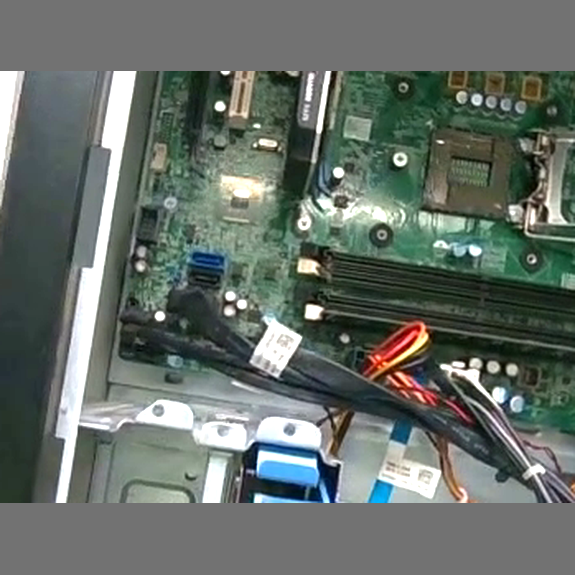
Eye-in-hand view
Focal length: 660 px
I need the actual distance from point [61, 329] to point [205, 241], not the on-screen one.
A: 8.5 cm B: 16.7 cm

B: 16.7 cm

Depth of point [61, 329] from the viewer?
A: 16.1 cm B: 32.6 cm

A: 16.1 cm

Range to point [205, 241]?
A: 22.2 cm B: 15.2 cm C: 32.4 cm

C: 32.4 cm

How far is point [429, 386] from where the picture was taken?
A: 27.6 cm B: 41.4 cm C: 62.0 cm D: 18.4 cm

A: 27.6 cm

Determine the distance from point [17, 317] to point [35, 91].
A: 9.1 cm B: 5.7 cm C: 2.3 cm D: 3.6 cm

B: 5.7 cm

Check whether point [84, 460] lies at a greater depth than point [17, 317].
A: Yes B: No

A: Yes

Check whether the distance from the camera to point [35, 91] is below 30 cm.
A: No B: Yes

B: Yes

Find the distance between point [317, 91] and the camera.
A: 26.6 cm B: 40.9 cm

A: 26.6 cm

